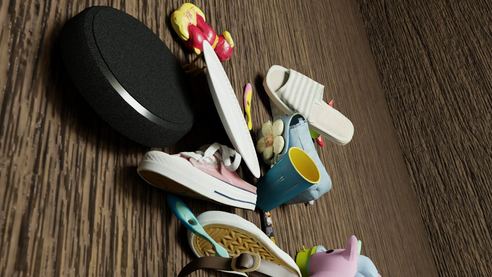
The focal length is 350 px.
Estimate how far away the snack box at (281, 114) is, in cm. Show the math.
Opposite edges: (269, 101), (318, 137)
Real size across the view ≈ 15.7 cm
Apparent size = √((318 - 269)² + (137 - 101)²) = 61 px
Depth = focal length · real size / apparent size = 350 · 15.7 / 61 = 90.1 cm
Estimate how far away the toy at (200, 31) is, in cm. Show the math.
Opposite edges: (173, 11), (230, 57)
Real size across the view ≈ 13.8 cm
Apparent size = √((230 - 173)² + (57 - 11)²) = 73 px
Depth = focal length · real size / apparent size = 350 · 13.8 / 73 = 66.2 cm
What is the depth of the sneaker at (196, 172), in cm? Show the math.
Opposite edges: (139, 162), (256, 188)
Real size across the view ≈ 17.7 cm
Apparent size = √((256 - 139)² + (188 - 162)²) = 120 px
Depth = focal length · real size / apparent size = 350 · 17.7 / 120 = 51.6 cm
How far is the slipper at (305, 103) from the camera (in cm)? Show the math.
Opposite edges: (265, 77), (354, 130)
Real size across the view ≈ 25.4 cm
Apparent size = √((354 - 265)² + (130 - 77)²) = 104 px
Depth = focal length · real size / apparent size = 350 · 25.4 / 104 = 85.5 cm
